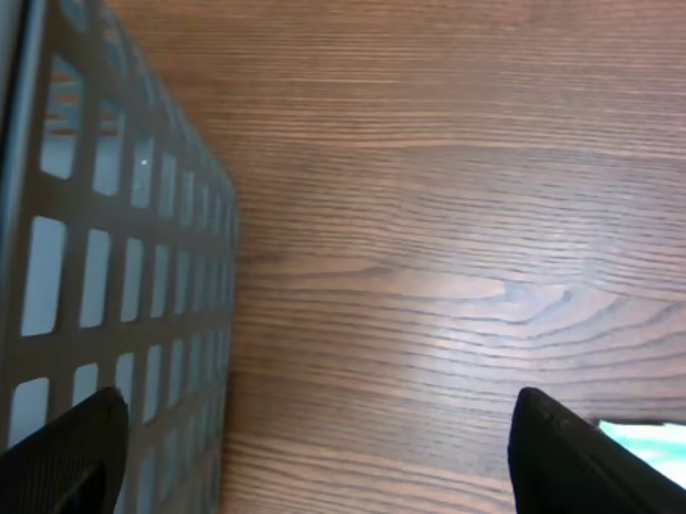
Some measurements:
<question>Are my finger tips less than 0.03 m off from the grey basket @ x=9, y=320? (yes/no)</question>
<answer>No</answer>
